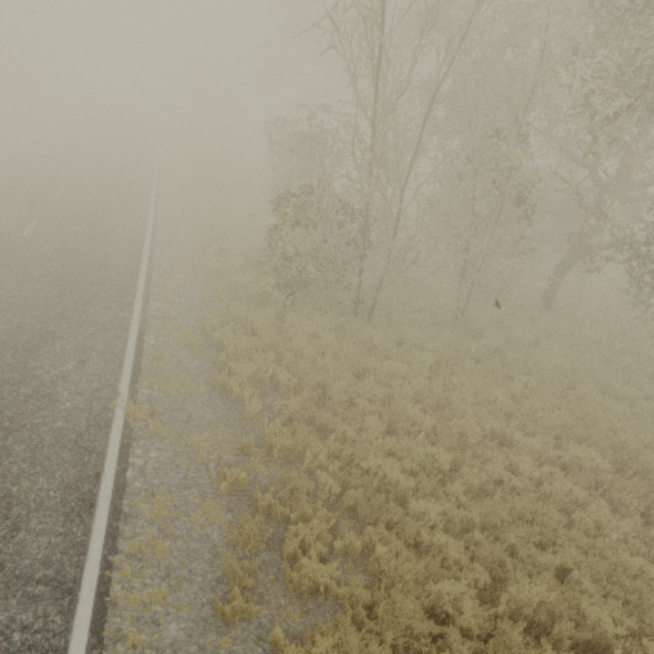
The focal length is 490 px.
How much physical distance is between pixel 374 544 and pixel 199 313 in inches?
307

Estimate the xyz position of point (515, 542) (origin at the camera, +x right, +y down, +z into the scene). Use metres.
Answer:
(2.94, 3.45, 7.84)

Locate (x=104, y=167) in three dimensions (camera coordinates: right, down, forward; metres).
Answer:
(-11.41, -8.04, 24.69)

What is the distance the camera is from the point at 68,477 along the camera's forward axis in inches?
263

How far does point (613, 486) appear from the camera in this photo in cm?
977

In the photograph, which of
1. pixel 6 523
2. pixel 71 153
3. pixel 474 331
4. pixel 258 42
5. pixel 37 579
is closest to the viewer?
pixel 37 579

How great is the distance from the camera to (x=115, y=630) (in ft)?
16.7

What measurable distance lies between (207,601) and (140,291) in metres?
9.08

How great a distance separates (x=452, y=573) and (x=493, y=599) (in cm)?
75

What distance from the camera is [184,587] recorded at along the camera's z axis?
579cm

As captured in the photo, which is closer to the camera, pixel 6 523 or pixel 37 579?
pixel 37 579

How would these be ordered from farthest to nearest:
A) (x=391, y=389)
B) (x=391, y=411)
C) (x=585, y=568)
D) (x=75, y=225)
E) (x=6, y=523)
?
(x=75, y=225) > (x=391, y=389) > (x=391, y=411) > (x=585, y=568) > (x=6, y=523)

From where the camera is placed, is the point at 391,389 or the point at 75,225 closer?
the point at 391,389

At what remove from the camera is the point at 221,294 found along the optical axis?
13733 millimetres

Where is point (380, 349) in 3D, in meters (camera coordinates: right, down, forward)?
(1.26, 0.62, 12.27)

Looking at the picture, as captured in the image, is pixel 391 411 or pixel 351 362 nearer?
pixel 391 411

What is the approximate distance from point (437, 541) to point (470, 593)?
2.96ft

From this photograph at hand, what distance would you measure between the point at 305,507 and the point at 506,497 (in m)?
3.65

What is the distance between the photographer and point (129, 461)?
24.4 ft

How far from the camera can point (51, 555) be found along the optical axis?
553 cm

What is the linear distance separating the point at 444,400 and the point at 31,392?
27.5 ft
